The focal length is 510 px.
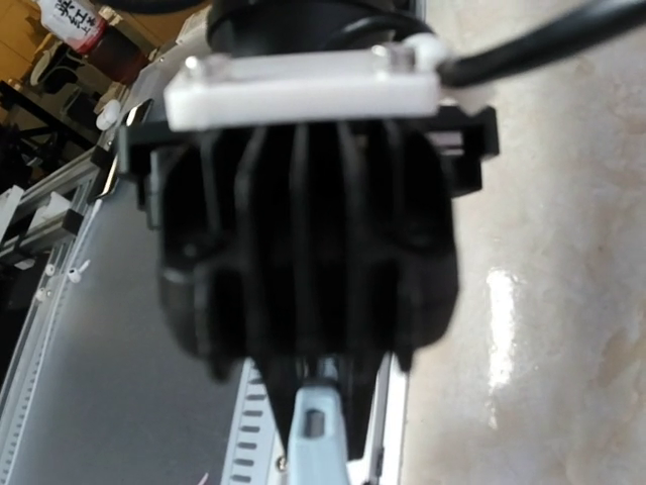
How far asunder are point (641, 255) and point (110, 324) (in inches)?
18.15

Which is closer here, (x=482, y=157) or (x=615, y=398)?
(x=482, y=157)

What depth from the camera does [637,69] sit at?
10.78 inches

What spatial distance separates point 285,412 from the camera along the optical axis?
141 mm

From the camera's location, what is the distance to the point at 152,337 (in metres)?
0.44

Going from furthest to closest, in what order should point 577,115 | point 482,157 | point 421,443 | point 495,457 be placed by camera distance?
point 577,115
point 421,443
point 495,457
point 482,157

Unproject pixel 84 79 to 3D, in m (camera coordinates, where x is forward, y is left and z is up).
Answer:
(2.997, 1.474, 1.028)

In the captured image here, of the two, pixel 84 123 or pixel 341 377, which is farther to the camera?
pixel 84 123

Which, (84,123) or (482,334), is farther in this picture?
(84,123)

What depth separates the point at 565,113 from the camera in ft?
0.96

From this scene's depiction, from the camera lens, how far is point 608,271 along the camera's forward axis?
236mm

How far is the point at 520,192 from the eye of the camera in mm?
289

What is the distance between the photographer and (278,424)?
14.3 centimetres

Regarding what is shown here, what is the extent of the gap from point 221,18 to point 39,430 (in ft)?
1.69

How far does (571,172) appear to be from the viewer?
0.27 meters

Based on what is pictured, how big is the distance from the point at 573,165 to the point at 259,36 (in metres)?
0.21

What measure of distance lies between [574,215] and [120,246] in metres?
0.47

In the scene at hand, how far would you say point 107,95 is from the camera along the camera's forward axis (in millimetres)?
2875

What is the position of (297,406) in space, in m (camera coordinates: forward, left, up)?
(0.130, 0.005, -0.042)

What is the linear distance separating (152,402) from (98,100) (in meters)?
3.21

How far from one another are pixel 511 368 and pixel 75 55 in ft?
10.72

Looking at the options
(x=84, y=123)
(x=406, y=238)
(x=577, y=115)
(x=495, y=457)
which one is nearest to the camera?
(x=406, y=238)

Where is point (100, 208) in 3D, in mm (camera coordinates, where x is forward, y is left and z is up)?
(649, 287, 45)
